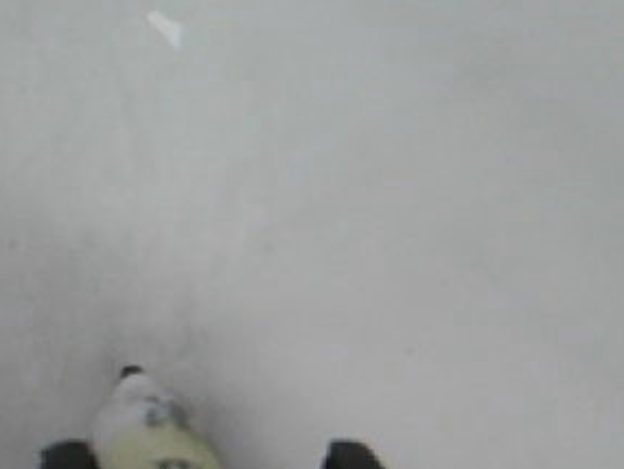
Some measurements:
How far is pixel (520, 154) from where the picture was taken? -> 0.172 metres
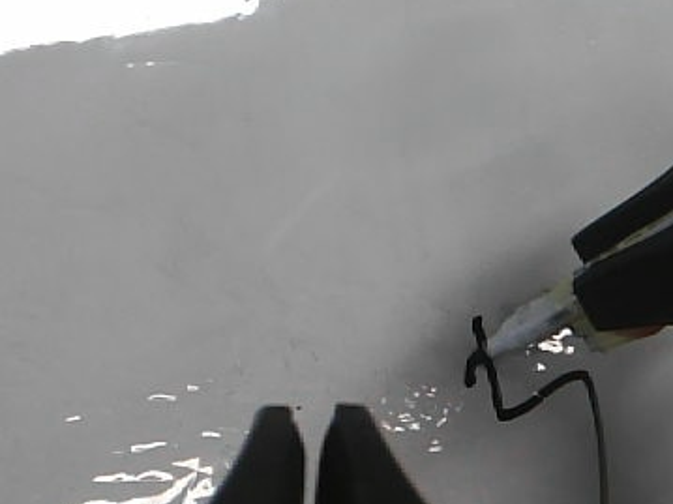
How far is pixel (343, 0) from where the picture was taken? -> 0.349 metres
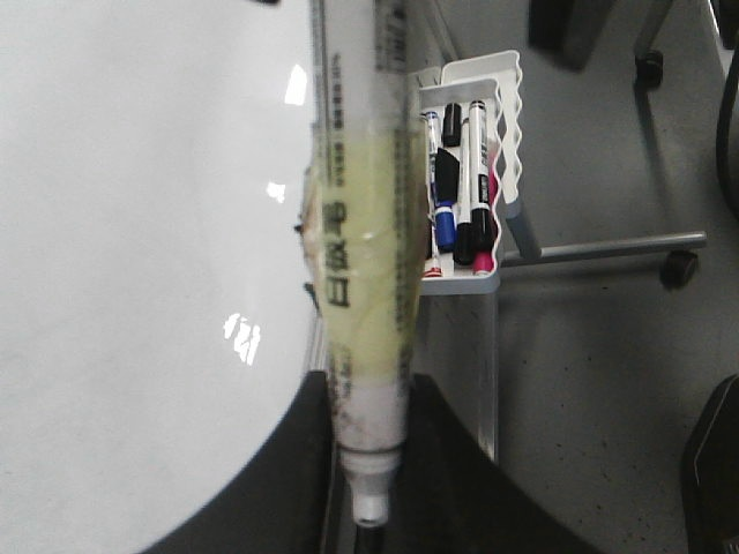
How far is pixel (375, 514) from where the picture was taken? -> 0.096 metres
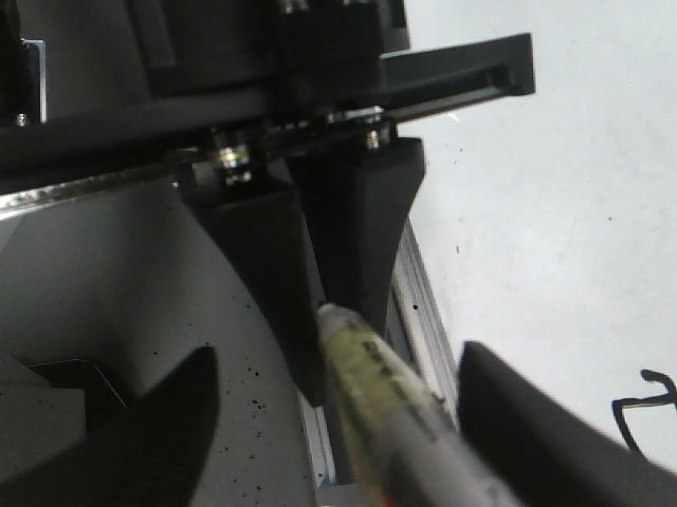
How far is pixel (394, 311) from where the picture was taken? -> 0.294 metres
